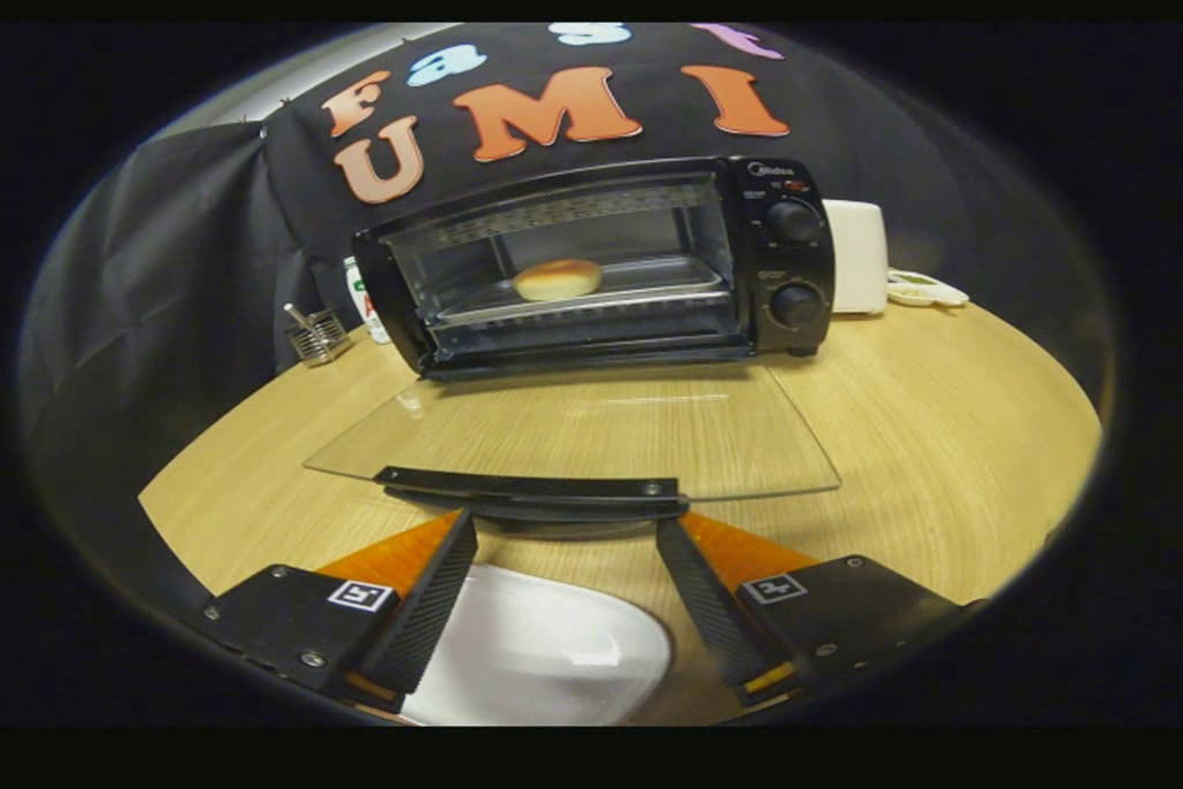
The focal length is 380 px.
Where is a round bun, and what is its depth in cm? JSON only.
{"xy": [559, 280], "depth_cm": 29.9}
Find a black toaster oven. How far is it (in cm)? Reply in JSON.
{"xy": [789, 263], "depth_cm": 21.1}
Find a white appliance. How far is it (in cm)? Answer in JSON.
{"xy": [859, 253], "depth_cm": 27.3}
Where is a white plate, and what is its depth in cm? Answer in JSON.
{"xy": [543, 650], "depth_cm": 11.2}
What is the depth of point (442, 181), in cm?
76.8
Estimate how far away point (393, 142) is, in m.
0.687
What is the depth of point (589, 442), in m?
0.246
